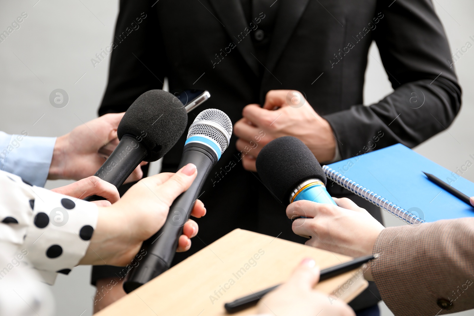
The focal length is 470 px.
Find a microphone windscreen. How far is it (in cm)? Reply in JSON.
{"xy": [155, 123], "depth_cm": 53.9}
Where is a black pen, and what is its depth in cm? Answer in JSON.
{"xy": [323, 277], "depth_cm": 36.7}
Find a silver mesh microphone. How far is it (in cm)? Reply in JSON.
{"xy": [211, 130], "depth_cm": 55.2}
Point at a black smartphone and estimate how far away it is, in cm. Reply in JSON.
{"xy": [192, 98], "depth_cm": 63.7}
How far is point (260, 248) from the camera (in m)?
0.395
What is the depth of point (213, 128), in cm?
55.6
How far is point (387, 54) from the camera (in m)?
0.833
